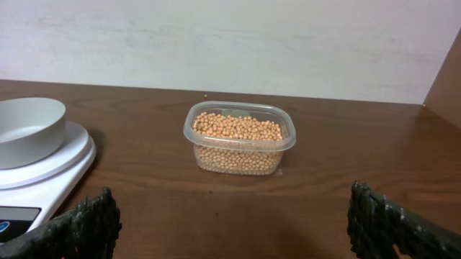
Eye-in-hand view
Prompt: how far to the scale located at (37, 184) from the fingertips
In mm, please.
Response: Around 298 mm

